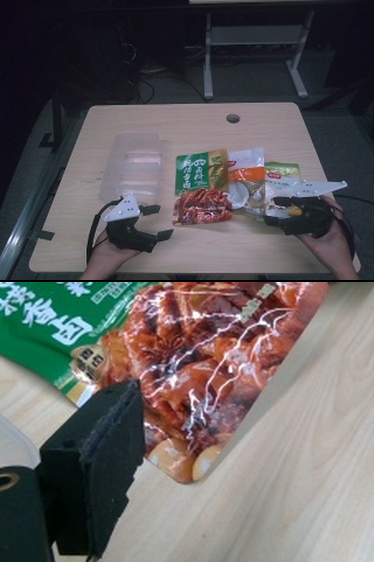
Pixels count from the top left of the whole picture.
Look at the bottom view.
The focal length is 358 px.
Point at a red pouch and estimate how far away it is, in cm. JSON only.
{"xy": [208, 347], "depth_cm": 21.0}
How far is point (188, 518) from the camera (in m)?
0.165
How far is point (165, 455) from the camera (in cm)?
18.3
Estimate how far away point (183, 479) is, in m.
0.177
